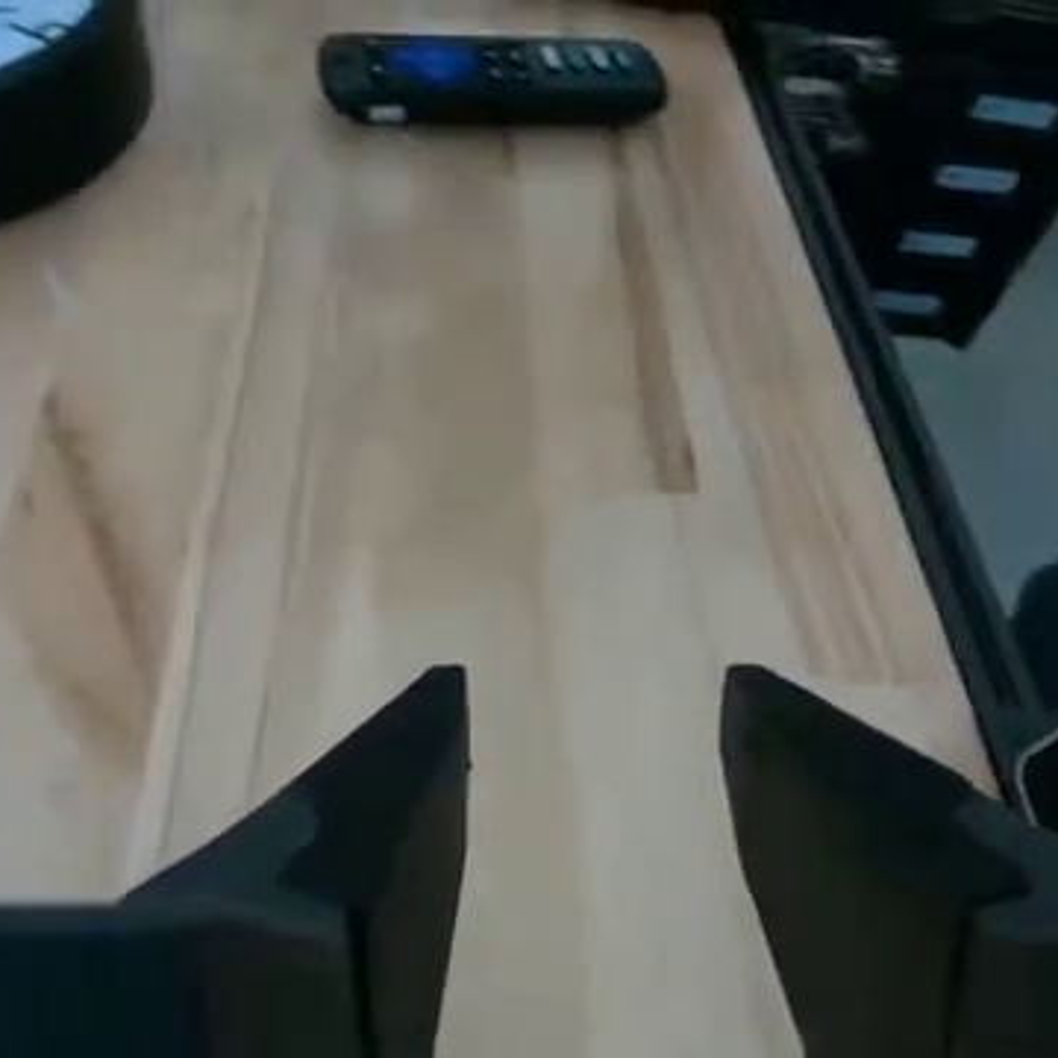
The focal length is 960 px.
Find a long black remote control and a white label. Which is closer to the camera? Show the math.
Long black remote control: at (395, 77), depth ≈ 37.0 cm
White label: at (994, 107), depth ≈ 50.4 cm
Comparison: 37.0 < 50.4
Closer to the camera: long black remote control
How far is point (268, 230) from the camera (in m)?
0.34
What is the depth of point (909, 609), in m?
0.27
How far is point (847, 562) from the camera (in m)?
0.28
